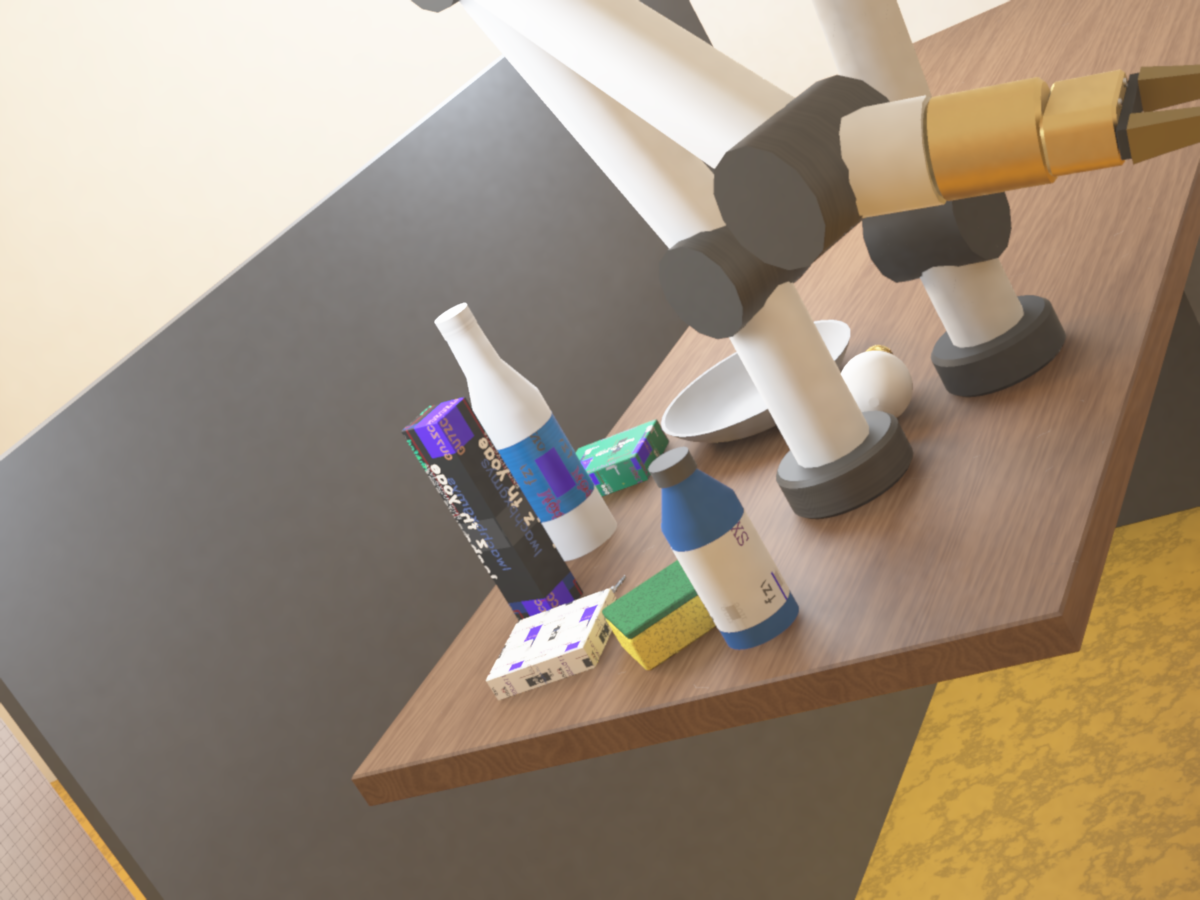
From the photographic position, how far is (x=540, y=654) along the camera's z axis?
4.444 ft

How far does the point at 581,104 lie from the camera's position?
1.301 metres

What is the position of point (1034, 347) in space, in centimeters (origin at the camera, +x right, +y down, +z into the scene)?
(32.9, -7.8, 138.5)

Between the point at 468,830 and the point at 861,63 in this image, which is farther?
the point at 468,830

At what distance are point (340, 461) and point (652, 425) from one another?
1.234 feet

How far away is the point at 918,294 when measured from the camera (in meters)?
1.691

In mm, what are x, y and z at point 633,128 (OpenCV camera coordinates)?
(24, -229, 1299)

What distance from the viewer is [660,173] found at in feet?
4.261

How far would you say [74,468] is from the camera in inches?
62.69

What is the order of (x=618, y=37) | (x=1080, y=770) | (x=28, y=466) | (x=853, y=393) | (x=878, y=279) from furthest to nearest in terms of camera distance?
(x=1080, y=770)
(x=878, y=279)
(x=28, y=466)
(x=853, y=393)
(x=618, y=37)

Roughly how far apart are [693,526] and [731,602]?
6.1 centimetres

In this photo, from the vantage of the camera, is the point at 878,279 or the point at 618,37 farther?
the point at 878,279

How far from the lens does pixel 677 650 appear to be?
128.4cm

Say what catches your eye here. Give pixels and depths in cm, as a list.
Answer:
- bulb (879,381): 142.5 cm
- bottle (722,553): 120.8 cm

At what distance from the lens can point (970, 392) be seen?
1408 millimetres

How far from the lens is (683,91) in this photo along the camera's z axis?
1072 mm

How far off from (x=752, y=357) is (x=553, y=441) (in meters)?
0.250

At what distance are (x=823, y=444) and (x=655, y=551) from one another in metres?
0.194
